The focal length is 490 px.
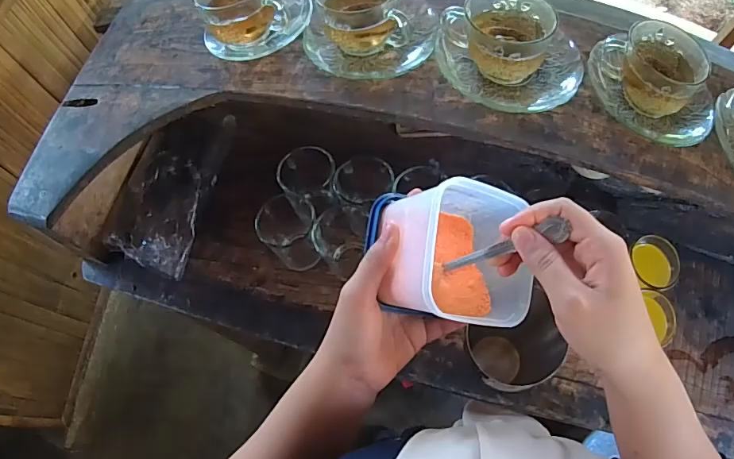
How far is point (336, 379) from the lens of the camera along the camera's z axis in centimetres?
32.9

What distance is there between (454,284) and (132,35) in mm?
516

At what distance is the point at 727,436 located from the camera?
0.404 meters

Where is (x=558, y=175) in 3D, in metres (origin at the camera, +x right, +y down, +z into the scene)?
(0.233, -0.072, 0.566)

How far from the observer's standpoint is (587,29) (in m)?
0.452

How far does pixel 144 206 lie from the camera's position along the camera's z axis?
54.9cm

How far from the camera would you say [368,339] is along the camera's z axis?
1.067 ft

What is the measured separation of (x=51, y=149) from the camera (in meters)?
0.491

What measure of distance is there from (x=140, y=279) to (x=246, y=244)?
14.3 cm

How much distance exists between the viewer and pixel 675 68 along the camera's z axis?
1.289 feet

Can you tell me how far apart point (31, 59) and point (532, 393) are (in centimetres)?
128.8

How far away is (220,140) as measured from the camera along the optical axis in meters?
0.601

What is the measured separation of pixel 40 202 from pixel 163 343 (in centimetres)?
105.0

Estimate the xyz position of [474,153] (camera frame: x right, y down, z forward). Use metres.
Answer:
(0.133, -0.097, 0.596)

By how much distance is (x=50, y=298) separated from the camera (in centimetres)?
115.3

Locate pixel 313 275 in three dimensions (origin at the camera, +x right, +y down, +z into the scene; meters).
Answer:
(-0.059, 0.051, 0.534)
